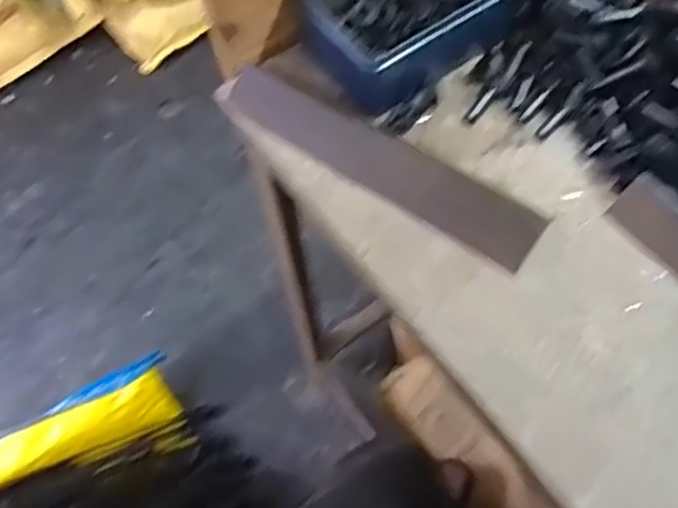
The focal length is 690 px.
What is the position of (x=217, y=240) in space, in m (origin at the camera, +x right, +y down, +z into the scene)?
(-0.239, -0.031, 1.389)

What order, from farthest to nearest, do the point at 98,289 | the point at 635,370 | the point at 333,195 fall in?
the point at 98,289 > the point at 333,195 > the point at 635,370

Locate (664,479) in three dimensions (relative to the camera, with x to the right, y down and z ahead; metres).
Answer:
(0.178, 0.121, 0.389)

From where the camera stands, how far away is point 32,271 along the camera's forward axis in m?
1.385

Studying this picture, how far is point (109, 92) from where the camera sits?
5.286 ft

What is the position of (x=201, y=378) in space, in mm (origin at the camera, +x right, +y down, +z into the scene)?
(-245, 217, 1295)

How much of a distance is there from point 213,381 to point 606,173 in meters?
0.950

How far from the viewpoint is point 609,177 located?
476mm

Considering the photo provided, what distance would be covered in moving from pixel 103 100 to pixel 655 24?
1388 millimetres

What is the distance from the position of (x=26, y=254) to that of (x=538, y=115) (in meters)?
1.185

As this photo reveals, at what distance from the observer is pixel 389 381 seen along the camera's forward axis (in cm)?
113.5

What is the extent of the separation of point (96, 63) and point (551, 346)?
4.937 ft

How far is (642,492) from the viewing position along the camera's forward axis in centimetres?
38.7

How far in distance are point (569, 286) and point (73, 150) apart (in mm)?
1396

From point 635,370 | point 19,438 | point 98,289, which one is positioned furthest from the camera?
point 98,289

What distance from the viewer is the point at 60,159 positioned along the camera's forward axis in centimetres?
157.6

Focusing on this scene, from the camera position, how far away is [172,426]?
1.219m

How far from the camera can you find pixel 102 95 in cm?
161.5

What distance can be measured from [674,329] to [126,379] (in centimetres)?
97.4

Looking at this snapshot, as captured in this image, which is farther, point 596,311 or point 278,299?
point 278,299

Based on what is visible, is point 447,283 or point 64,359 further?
point 64,359

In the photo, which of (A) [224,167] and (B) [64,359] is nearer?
(B) [64,359]

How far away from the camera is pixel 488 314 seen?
436mm
